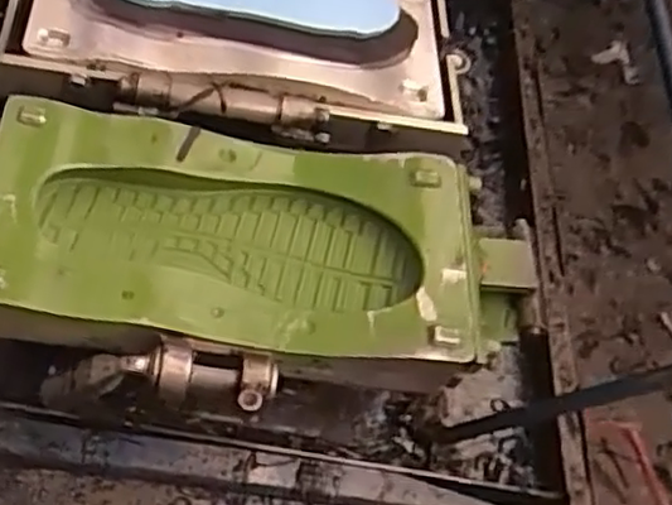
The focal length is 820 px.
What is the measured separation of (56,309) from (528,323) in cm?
32.8

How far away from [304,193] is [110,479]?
0.267 meters

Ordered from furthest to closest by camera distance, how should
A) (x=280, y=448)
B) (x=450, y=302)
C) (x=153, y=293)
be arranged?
1. (x=280, y=448)
2. (x=450, y=302)
3. (x=153, y=293)

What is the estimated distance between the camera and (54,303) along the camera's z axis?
1.645ft

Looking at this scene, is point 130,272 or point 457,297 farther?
point 457,297

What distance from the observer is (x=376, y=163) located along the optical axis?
2.105 feet

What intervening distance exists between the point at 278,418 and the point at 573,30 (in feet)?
2.757

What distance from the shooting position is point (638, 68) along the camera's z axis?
1.314 meters

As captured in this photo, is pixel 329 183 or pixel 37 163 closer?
pixel 37 163

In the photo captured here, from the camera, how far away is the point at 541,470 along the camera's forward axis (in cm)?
73.8

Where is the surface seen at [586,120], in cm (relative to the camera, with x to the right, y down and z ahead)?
(31.9, -17.4, 115.2)

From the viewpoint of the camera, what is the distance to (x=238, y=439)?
646mm

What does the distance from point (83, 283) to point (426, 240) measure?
24.4 cm

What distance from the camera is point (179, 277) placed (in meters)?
0.542

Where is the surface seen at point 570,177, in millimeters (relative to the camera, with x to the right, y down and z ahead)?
(277, -92, 1069)

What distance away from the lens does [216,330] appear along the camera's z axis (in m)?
0.536

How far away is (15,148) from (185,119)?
12.8 centimetres

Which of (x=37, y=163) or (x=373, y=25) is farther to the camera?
(x=373, y=25)

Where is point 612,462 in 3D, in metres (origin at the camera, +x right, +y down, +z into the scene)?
(0.254, 0.200, 0.840)

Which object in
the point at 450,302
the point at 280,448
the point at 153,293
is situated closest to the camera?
the point at 153,293

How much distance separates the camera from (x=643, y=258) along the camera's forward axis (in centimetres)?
103.5

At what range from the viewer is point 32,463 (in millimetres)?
598

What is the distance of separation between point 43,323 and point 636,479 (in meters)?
0.601
